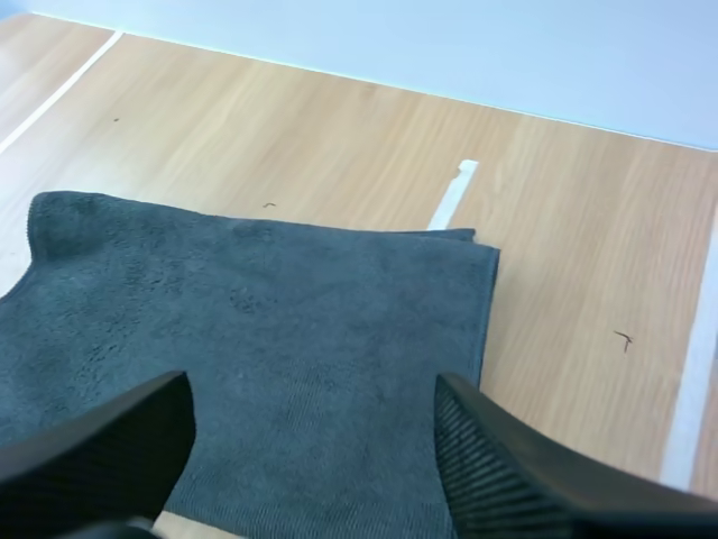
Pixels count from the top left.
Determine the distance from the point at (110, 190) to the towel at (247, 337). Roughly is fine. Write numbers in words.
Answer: Twenty-one centimetres.
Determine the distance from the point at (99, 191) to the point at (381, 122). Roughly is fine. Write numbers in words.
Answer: Twenty-six centimetres.
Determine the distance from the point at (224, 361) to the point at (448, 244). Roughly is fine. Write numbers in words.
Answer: Sixteen centimetres.
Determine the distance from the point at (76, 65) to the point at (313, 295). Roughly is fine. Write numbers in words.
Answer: Forty-three centimetres.
